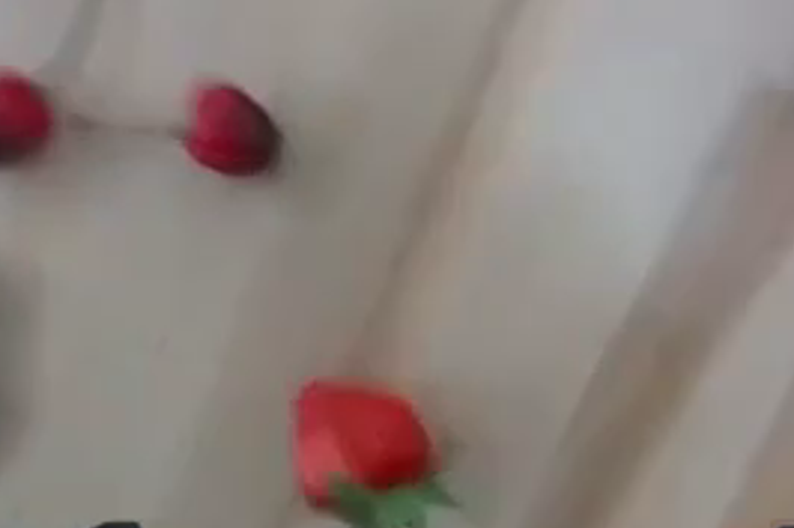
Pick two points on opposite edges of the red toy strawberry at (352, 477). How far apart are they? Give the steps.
Real size ~ 3.3 cm
Endpoints: (299, 477), (437, 477)
Size in pixels = 437 - 299 = 138 px
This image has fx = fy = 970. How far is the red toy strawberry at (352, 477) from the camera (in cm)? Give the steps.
Distance from the camera = focal length * real size / size in pixels = 970 * 3.3 / 138 = 23.2 cm
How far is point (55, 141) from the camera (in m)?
0.234
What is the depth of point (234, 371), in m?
0.242
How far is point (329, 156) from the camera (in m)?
0.231
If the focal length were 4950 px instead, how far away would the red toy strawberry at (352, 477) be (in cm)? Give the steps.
Distance from the camera = focal length * real size / size in pixels = 4950 * 3.3 / 138 = 118.4 cm
